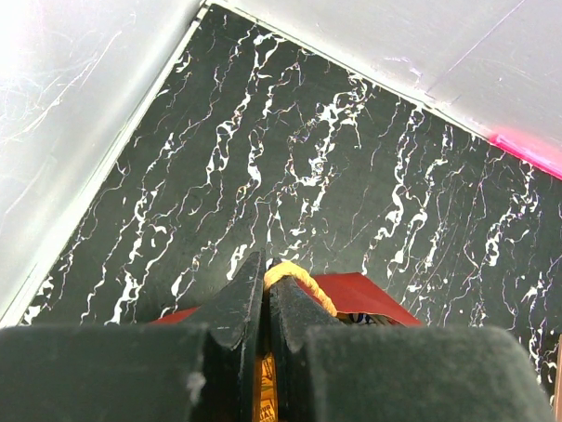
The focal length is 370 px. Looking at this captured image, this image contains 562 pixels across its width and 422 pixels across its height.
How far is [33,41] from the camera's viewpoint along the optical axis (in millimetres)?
300

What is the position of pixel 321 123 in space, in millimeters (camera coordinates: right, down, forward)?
(62, -134, 562)

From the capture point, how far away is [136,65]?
486mm

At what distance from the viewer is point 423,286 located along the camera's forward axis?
53.2 cm

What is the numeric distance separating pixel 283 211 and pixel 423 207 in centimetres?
21.9

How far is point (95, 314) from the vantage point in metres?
0.44

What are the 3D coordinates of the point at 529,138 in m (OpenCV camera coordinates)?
(0.409, -0.119, 0.607)

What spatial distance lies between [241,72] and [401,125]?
0.27 metres

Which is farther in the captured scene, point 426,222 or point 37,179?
point 426,222

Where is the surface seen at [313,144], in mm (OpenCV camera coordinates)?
(49, -100, 551)

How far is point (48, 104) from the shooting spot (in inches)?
13.91

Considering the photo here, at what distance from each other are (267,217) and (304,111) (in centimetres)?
17.9

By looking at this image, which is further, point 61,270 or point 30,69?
point 61,270

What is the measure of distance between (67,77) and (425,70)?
49.1cm

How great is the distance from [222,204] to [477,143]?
0.43 meters

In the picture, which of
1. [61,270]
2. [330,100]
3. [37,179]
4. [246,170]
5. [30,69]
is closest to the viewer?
[30,69]

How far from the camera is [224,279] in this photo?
47.9 cm

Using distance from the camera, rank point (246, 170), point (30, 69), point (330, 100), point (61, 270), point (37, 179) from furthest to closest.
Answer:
point (330, 100)
point (246, 170)
point (61, 270)
point (37, 179)
point (30, 69)

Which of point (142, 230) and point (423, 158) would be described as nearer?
point (142, 230)

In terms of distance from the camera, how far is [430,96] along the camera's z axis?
1.986 ft

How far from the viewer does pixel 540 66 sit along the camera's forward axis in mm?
493

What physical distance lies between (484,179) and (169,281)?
512 millimetres

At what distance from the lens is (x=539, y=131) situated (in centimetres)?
58.6
